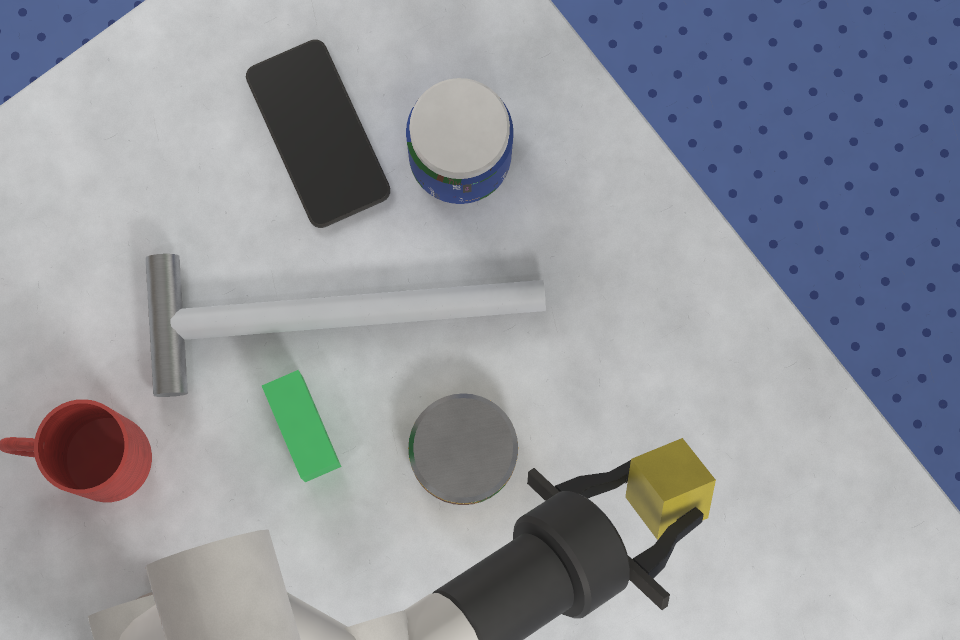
depth of the hammer @ (304, 314)
No need to be exact. Say it as you would aloud.
one hundred fifty-eight centimetres
From this vantage point, how far off is the mug @ (88, 451)? No need to be exact. Say it as you would aloud.
one hundred fifty-nine centimetres
Could you estimate how far the can @ (463, 449) is from the camera? No need to be exact. Say it as you would aloud.
one hundred fifty-six centimetres
Please determine how far apart the mug @ (88, 451) and the surface at (806, 119) are. No need to be exact. Say it as you would aloud.
one hundred eighteen centimetres
